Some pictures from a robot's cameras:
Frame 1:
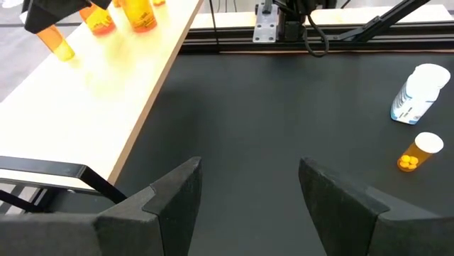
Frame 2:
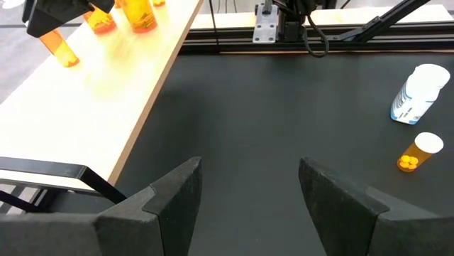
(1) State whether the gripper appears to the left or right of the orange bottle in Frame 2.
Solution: right
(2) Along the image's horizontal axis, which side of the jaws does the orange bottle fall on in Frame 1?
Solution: left
